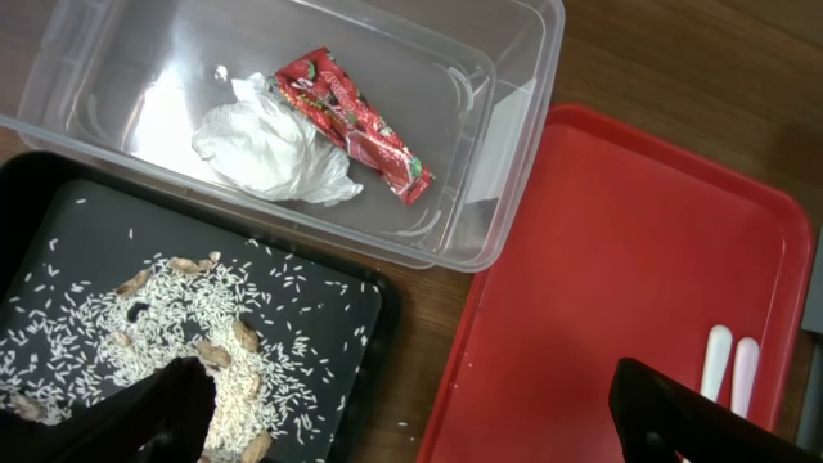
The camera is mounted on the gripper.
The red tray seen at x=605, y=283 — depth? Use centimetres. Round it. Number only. 36
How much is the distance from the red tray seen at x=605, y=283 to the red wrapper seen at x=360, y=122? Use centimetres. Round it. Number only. 25
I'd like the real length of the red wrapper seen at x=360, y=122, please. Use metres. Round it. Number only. 0.13
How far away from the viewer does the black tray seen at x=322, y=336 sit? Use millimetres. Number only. 316
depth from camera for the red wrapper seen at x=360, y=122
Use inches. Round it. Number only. 13
